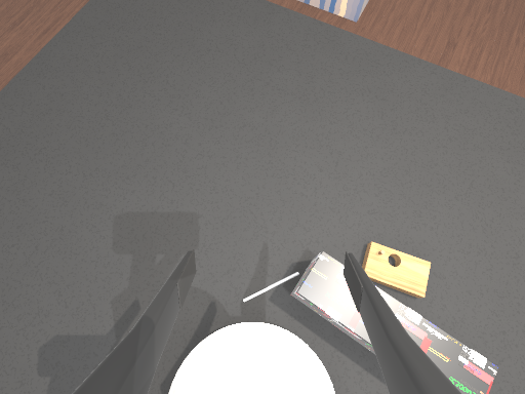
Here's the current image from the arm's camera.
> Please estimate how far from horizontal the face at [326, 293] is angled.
Approx. 0°.
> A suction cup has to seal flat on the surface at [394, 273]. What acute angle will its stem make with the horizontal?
Approx. 90°.
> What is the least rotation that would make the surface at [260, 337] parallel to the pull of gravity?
Approx. 62°.
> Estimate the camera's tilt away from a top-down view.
Approx. 19°.
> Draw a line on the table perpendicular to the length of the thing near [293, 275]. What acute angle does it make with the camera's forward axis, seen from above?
Approx. 26°.
